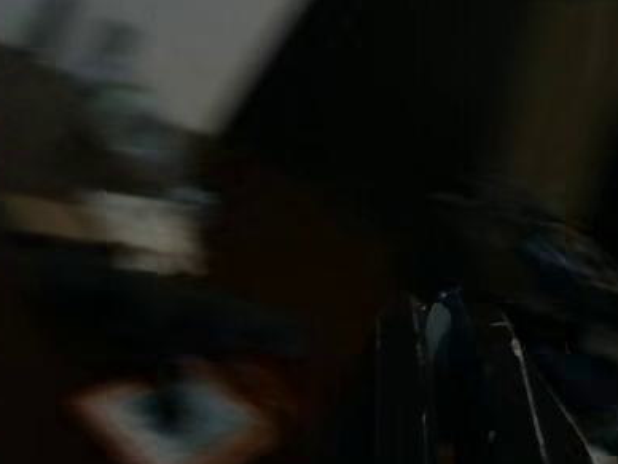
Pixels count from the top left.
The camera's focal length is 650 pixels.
For this image, is point column 381, row 377 less than 40 millimeters away from the camera? (yes/no) -> No
For this image, is point column 257, row 408 less than 200 millimeters away from the camera? (yes/no) -> No
For this image, is point column 250, row 72 less than 600 millimeters away from the camera? (yes/no) -> No
For this image, is point column 161, row 75 less than 500 millimeters away from the camera? (yes/no) -> No
For this image, is point column 422, row 396 less than 40 millimeters away from the camera? (yes/no) -> No
For this image, is point column 405, row 349 less than 190 millimeters away from the camera? (yes/no) -> Yes
distance from camera to point column 147, row 72? -> 849 millimeters
If I drew a straight line from point column 161, row 75 to point column 381, row 377, how long would it be? -> 826 millimeters
